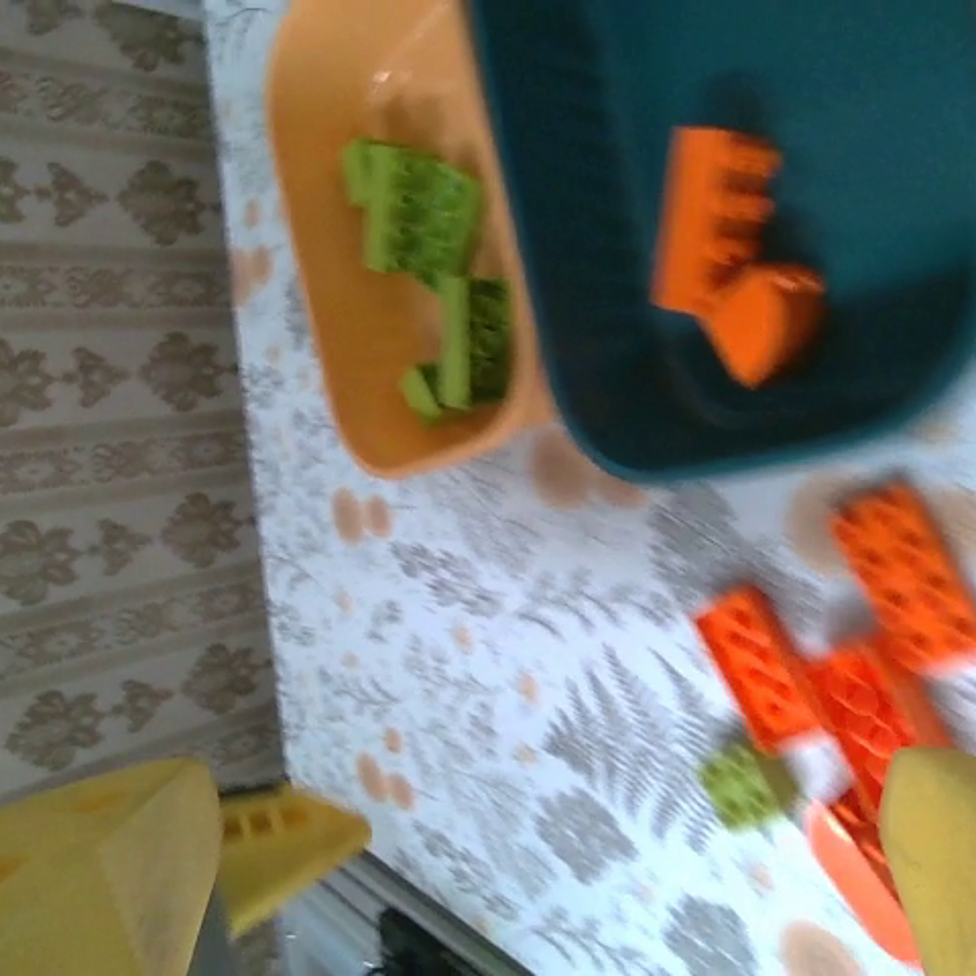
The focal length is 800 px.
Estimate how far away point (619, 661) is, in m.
0.396
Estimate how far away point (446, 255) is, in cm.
41.6
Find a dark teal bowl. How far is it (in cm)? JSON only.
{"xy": [871, 92], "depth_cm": 26.5}
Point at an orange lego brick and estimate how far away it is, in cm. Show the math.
Position in the image: (934, 625)
Endpoints: (872, 492), (951, 664)
Apparent size = √((951 − 872)² + (664 − 492)²) = 189 px
Actual size ≈ 6.4 cm
Distance = focal length × actual size / apparent size = 800 × 6.4 / 189 = 27.1 cm
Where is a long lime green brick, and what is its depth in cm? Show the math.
Position in the image: (749, 783)
Endpoints: (712, 801), (785, 764)
Apparent size = √((785 − 712)² + (801 − 764)²) = 82 px
Actual size ≈ 3.5 cm
Distance = focal length × actual size / apparent size = 800 × 3.5 / 82 = 34.1 cm
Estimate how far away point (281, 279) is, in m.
0.575
